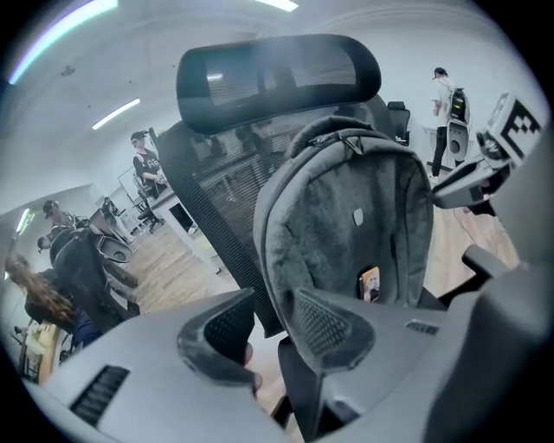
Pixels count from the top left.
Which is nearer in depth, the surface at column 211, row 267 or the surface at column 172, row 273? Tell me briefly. I'd say the surface at column 211, row 267.
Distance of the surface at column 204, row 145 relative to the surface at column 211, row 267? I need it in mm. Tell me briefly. Close to 1148mm.
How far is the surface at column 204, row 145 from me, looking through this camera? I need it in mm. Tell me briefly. Around 183mm.
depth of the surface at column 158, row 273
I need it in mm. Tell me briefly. That's 1336mm.
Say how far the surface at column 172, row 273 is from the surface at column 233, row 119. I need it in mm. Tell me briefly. Best guess: 1792mm.
